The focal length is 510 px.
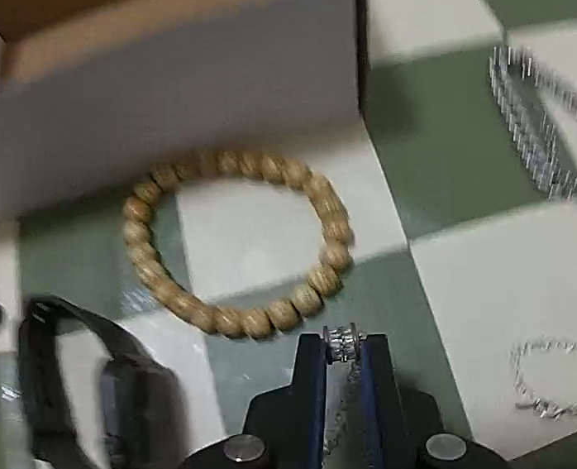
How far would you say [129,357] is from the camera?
15.0 cm

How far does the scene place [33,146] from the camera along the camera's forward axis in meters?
0.16

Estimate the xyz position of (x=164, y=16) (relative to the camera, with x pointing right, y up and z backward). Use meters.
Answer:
(-0.063, 0.105, -0.227)

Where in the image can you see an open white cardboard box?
(137, 44)

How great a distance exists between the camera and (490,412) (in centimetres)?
14.6

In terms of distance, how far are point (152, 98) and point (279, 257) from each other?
0.225ft

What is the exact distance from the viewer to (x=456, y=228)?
170 mm

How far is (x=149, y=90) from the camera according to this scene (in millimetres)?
151

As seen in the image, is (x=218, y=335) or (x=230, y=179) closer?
(x=218, y=335)

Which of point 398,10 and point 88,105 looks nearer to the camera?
point 88,105

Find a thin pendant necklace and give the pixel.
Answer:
(345, 343)

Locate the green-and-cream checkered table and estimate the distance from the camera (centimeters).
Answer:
[501,267], 16.2 centimeters

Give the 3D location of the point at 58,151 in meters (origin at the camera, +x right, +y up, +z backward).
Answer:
(-0.084, 0.029, -0.170)

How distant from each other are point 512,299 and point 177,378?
0.12 metres

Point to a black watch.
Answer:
(88, 391)

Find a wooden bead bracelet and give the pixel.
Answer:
(240,238)

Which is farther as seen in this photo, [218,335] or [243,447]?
[218,335]

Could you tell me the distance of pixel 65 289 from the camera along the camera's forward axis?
18.2 cm

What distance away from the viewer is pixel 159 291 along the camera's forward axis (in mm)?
169

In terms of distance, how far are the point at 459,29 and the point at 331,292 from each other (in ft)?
0.43

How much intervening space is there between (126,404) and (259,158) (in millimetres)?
97

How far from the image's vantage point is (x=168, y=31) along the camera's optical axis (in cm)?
13.0
